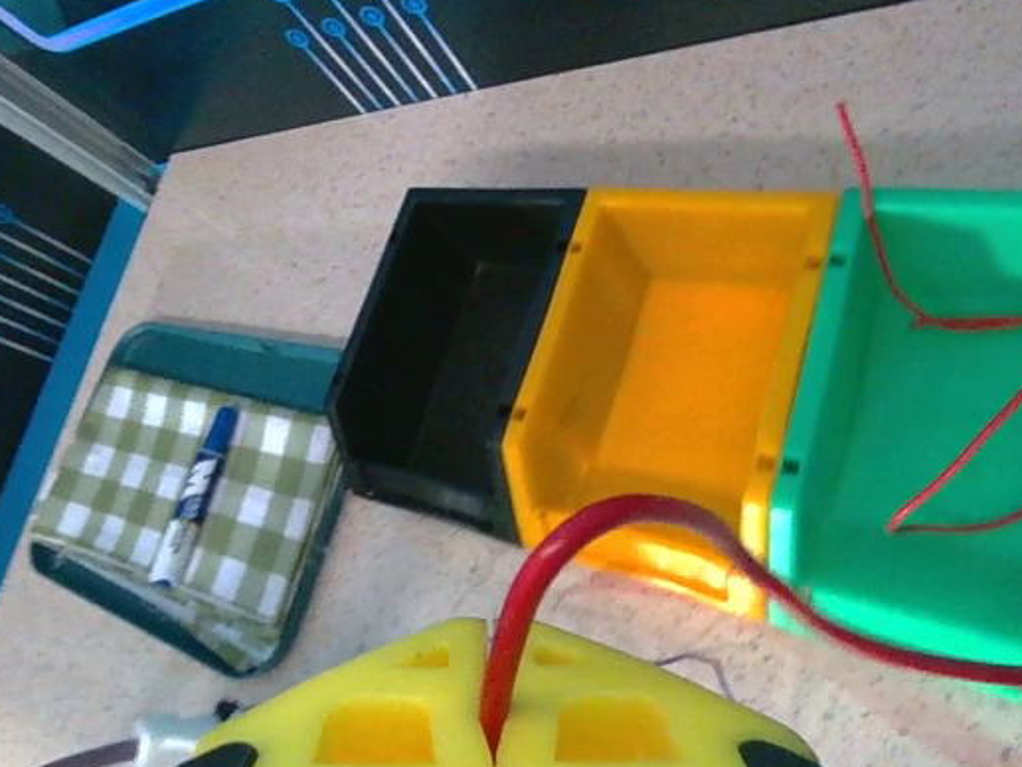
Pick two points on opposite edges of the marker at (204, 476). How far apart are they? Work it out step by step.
True span ≈ 12.9 cm
Edge pixels: (162, 585), (231, 408)
Span in pixels = √((231 - 162)² + (585 - 408)²) = 190 px
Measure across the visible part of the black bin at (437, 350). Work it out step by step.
True span ≈ 18.1 cm
Edge pixels: (415, 509), (477, 191)
Span in pixels = √((477 - 415)² + (509 - 191)²) = 324 px
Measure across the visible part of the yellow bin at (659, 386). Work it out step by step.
True span ≈ 11.8 cm
Edge pixels: (538, 338), (793, 392)
Span in pixels = √((793 - 538)² + (392 - 338)²) = 261 px
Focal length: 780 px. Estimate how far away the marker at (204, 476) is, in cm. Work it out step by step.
Depth = focal length × true span / span in pixels = 780 × 12.9 / 190 = 53.0 cm
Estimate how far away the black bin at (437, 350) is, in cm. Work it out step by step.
Depth = focal length × true span / span in pixels = 780 × 18.1 / 324 = 43.6 cm
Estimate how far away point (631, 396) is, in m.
0.420
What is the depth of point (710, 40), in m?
0.489
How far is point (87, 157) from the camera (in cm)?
76.1
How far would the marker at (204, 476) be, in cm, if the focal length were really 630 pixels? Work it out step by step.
Depth = focal length × true span / span in pixels = 630 × 12.9 / 190 = 42.8 cm
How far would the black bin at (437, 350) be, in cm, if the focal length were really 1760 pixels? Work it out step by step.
Depth = focal length × true span / span in pixels = 1760 × 18.1 / 324 = 98.3 cm
